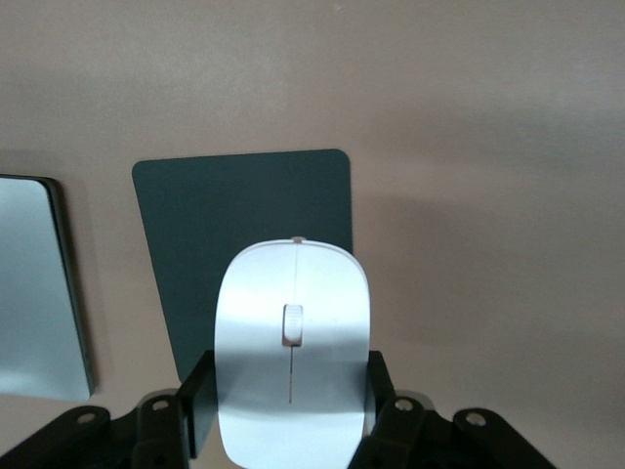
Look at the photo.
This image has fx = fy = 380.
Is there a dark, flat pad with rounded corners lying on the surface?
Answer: Yes, there is.
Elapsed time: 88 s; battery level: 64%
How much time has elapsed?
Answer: 88 s
how far away is the spot at 601,384 from the camera in this shot
Measure in cm.
Answer: 30.9 cm
Depth of the white mouse near 291,353 from the viewer? Measure in cm.
Answer: 13.5 cm
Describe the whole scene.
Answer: A white computer mouse is seen between the black fingers of a gripper, above a beige surface. Behind it lies a dark green-grey flat pad with rounded corners. At the left edge, part of a flat silver-grey object is visible.
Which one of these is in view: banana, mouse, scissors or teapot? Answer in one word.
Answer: Mouse
Please give distance of the spot at 265,245 from the white mouse near 291,353. Measure in cm.
Answer: 3.9 cm
What's the spatial distance between the spot at 601,384 and the spot at 306,210? Measure in cm.
Answer: 28.1 cm
